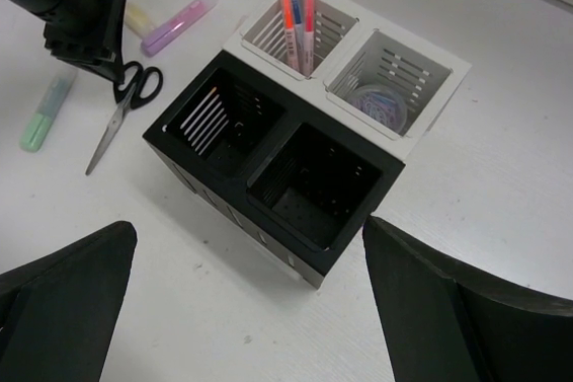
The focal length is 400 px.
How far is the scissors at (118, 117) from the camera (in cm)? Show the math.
Actual size ~ 15.6 cm
Endpoints: (85, 174), (149, 67)
Size in the image = sqrt((149 - 85)**2 + (174 - 67)**2) = 125 px
Distance from the camera = focal length * actual size / size in the image = 400 * 15.6 / 125 = 49.9 cm
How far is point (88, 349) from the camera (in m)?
0.11
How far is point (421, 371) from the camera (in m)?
0.10
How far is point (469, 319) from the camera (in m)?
0.07
